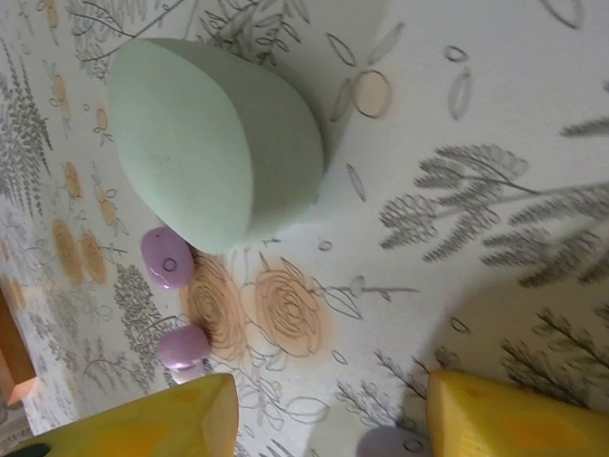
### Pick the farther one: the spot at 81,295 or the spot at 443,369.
spot at 81,295

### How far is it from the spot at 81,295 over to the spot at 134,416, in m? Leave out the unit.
0.213

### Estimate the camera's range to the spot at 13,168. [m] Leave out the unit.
0.295

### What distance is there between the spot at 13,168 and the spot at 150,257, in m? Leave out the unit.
0.212

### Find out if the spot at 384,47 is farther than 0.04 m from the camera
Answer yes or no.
Yes.

